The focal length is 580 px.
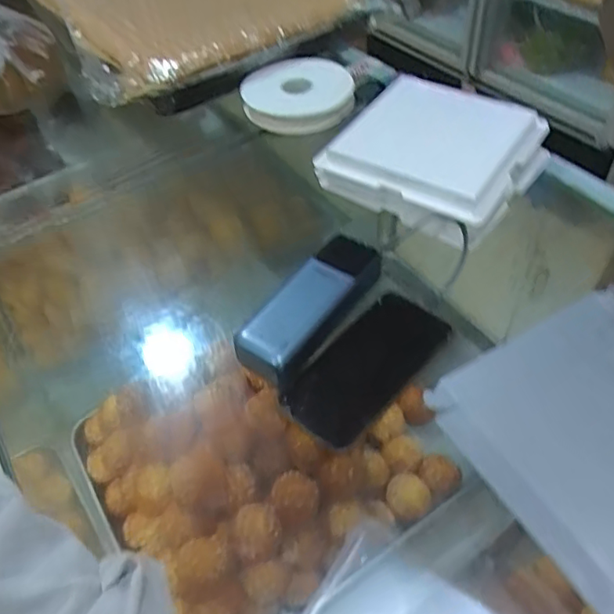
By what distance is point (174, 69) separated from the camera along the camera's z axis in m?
0.72

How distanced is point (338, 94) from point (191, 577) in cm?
59.2

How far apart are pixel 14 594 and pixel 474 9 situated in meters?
1.96

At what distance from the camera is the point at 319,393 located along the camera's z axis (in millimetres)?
466

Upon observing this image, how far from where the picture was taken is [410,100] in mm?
696

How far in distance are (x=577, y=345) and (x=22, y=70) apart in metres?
0.79

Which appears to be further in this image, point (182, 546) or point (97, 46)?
point (97, 46)

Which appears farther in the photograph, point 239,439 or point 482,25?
point 482,25

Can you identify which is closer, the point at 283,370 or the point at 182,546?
the point at 283,370

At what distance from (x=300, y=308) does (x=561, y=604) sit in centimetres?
43.0

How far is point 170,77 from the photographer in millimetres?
729

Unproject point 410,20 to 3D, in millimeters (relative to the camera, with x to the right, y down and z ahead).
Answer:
(394, -1087, 2190)

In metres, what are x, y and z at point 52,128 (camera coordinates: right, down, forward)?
(-0.435, -0.306, 0.987)

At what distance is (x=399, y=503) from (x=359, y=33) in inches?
26.15

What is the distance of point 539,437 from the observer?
0.48 meters

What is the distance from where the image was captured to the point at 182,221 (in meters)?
0.88

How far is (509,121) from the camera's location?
0.78 meters

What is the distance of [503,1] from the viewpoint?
1782 mm

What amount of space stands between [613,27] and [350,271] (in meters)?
0.41

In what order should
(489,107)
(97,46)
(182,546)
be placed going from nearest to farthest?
(182,546) → (489,107) → (97,46)

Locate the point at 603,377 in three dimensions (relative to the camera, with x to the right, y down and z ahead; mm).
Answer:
(249, 59, 484)

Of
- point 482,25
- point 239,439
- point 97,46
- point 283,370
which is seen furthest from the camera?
point 482,25

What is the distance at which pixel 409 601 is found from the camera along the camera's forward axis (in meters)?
0.64
